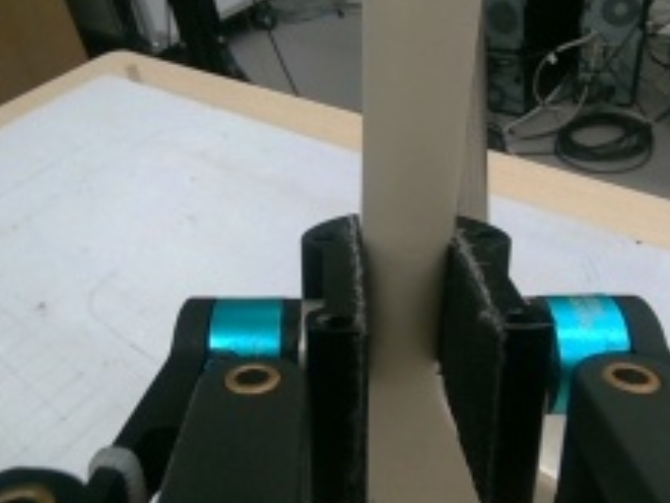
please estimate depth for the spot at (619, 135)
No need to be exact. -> From the viewpoint of this photo, the spot at (619, 135) is 161 cm away.
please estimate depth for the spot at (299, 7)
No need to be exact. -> From the viewpoint of this photo, the spot at (299, 7) is 265 cm away.
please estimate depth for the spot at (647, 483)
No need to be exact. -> From the viewpoint of this photo, the spot at (647, 483) is 5 cm away.
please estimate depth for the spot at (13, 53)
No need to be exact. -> From the viewpoint of this photo, the spot at (13, 53) is 185 cm away.
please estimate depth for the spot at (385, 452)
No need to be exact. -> From the viewpoint of this photo, the spot at (385, 452) is 12 cm away.
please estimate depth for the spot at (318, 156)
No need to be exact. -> From the viewpoint of this photo, the spot at (318, 156) is 52 cm away.
